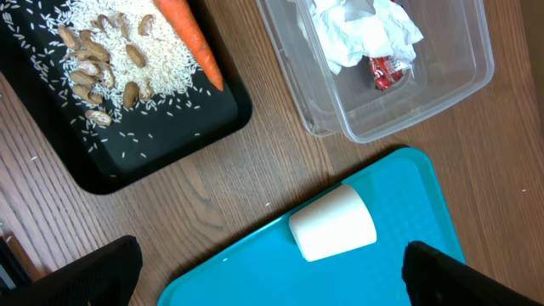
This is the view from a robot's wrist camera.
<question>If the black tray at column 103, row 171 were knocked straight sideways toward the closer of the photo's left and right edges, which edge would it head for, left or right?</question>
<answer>left</answer>
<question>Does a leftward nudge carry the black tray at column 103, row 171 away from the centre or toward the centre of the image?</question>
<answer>away from the centre</answer>
